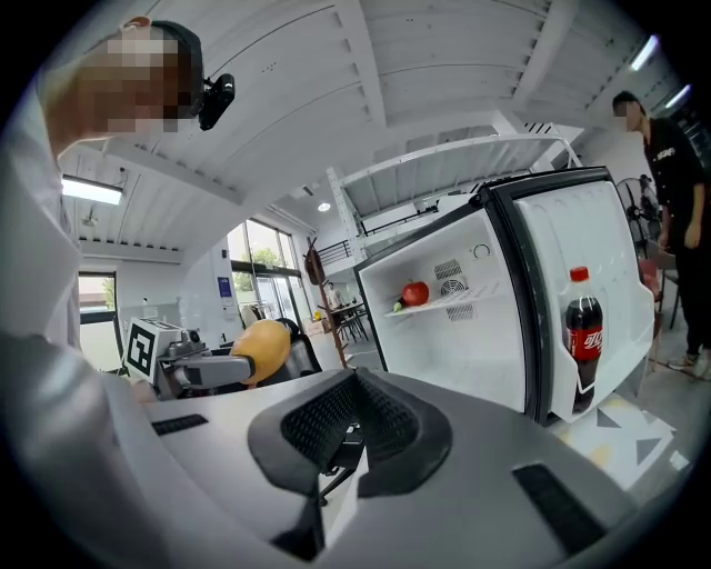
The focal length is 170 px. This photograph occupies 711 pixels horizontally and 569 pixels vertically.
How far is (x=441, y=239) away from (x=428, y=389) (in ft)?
1.218

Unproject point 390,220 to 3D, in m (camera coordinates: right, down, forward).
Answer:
(1.246, -2.353, 5.842)

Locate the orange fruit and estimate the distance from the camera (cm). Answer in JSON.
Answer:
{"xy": [262, 347], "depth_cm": 17.1}

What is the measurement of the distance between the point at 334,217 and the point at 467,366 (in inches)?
270.83

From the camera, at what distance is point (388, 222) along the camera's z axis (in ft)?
19.171

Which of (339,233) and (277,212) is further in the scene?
(339,233)

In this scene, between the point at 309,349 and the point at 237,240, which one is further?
the point at 237,240

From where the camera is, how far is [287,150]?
1.440 meters

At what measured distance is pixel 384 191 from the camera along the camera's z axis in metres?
1.152

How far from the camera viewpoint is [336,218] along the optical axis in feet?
21.513

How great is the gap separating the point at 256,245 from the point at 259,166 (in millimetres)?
3555

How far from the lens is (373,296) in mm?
530

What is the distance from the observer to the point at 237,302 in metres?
3.289

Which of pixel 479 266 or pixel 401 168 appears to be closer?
pixel 479 266

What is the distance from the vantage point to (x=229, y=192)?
1588mm

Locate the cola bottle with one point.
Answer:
[584, 333]

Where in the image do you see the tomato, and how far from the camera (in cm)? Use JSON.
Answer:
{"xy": [414, 292], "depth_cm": 47.3}

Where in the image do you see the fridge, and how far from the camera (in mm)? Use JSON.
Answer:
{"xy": [467, 322], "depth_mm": 478}

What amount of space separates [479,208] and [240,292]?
4577 millimetres

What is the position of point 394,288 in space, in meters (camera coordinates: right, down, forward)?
(0.137, 0.012, 0.589)

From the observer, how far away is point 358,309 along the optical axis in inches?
168.59
